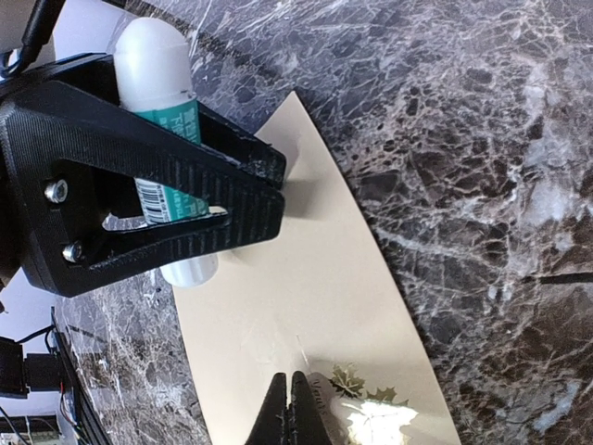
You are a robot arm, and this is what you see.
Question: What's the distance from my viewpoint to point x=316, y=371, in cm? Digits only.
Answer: 9.4

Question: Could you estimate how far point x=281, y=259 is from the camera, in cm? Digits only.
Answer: 11.1

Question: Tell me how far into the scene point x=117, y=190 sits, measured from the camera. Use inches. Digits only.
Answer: 4.6

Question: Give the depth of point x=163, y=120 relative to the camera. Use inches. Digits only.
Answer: 3.0

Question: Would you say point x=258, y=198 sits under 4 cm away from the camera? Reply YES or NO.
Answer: NO

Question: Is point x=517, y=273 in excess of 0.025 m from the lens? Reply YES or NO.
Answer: YES

